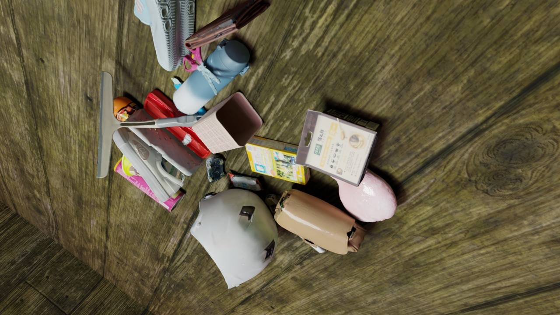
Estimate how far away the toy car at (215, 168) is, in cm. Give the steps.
Endpoints: (215, 154), (215, 181)
Actual span ≈ 6.9 cm
Span in pixels = 181 - 154 = 27 px
Focal length ≈ 400 px
Depth = focal length · actual span / span in pixels = 400 · 6.9 / 27 = 102.2 cm
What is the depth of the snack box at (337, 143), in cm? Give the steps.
Endpoints: (301, 133), (370, 155)
Actual span ≈ 13.1 cm
Span in pixels = √((370 - 301)² + (155 - 133)²) = 72 px
Depth = focal length · actual span / span in pixels = 400 · 13.1 / 72 = 72.8 cm
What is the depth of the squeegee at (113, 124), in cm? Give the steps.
Endpoints: (103, 71), (103, 177)
Actual span ≈ 24.1 cm
Span in pixels = 177 - 71 = 106 px
Depth = focal length · actual span / span in pixels = 400 · 24.1 / 106 = 90.9 cm
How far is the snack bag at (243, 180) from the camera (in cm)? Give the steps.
Endpoints: (229, 178), (262, 186)
Actual span ≈ 8.4 cm
Span in pixels = √((262 - 229)² + (186 - 178)²) = 34 px
Depth = focal length · actual span / span in pixels = 400 · 8.4 / 34 = 98.8 cm
